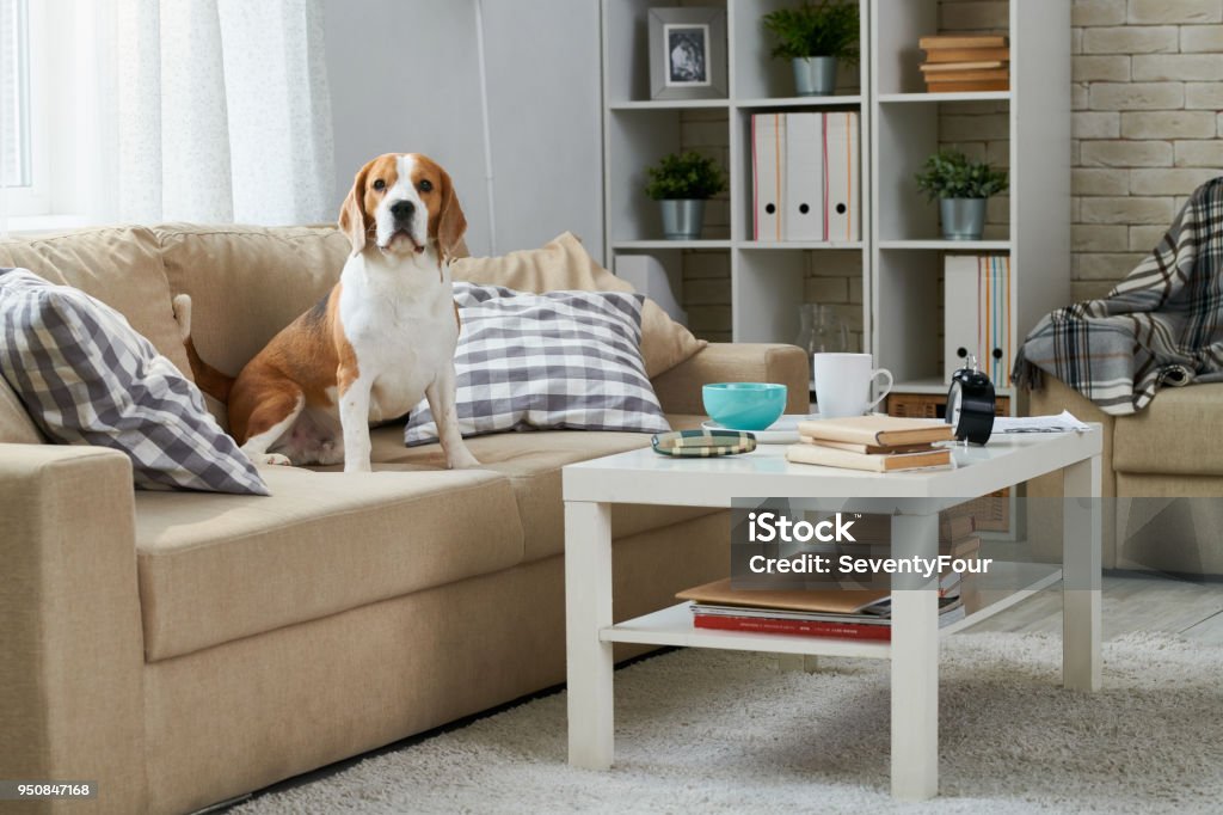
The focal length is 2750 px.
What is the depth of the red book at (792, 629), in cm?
375.5
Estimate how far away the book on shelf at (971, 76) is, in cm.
704.5
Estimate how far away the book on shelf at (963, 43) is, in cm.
702.0
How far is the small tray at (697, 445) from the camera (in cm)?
388.0
